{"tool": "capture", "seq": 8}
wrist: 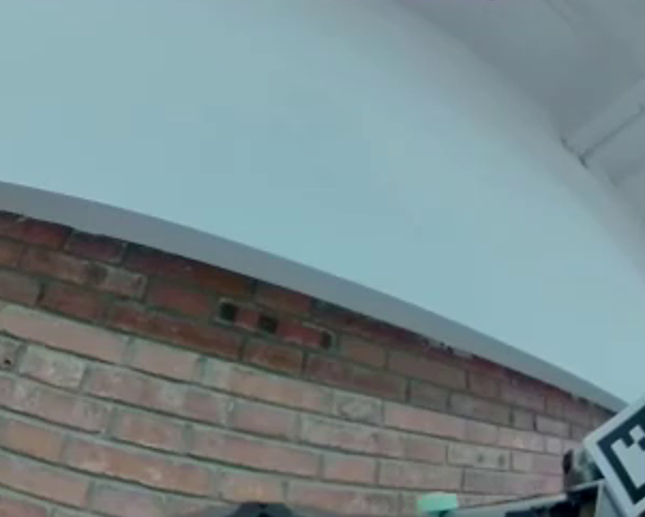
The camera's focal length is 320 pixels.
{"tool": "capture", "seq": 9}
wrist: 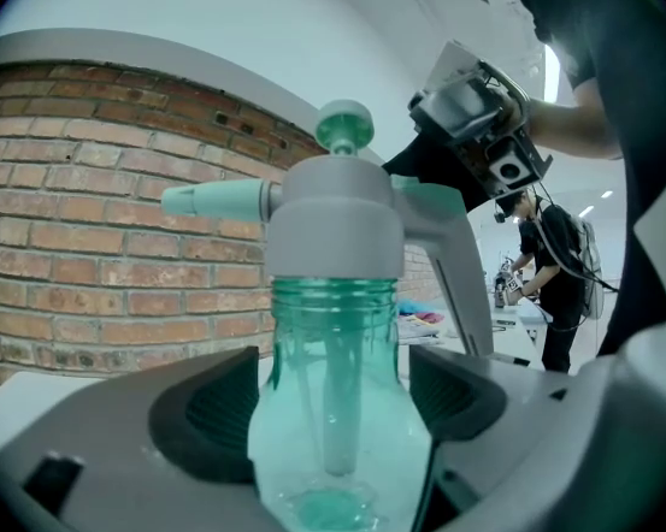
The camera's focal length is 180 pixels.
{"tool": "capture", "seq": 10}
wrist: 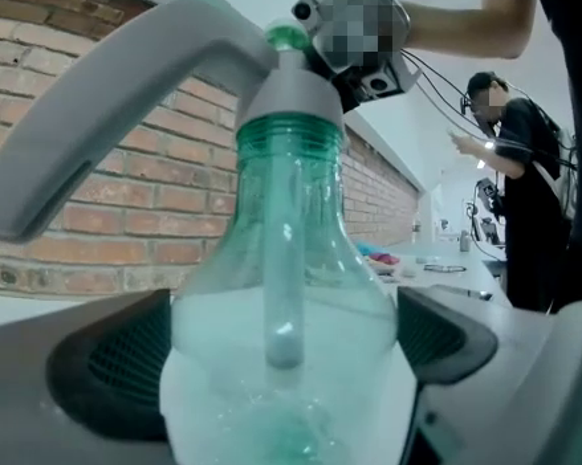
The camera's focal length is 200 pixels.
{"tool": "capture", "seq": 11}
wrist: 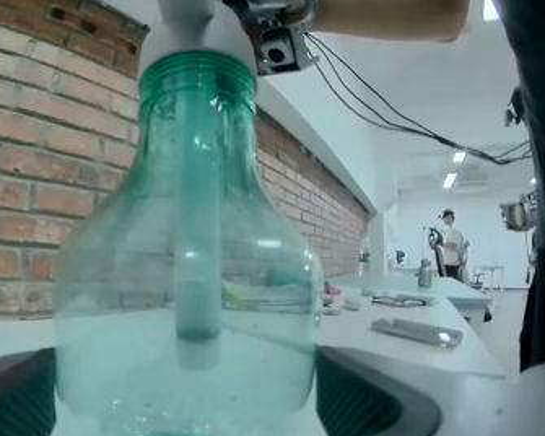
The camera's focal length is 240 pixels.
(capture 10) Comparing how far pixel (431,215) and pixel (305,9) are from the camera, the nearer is pixel (305,9).
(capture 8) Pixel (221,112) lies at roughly 57.1 cm from the camera.
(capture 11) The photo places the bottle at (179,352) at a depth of 5.5 cm.
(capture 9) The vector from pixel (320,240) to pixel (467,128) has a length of 8.7 cm.
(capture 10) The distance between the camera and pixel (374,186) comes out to 125.9 cm.
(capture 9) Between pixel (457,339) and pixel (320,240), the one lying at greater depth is pixel (457,339).
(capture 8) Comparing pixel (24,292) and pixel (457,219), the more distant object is pixel (457,219).
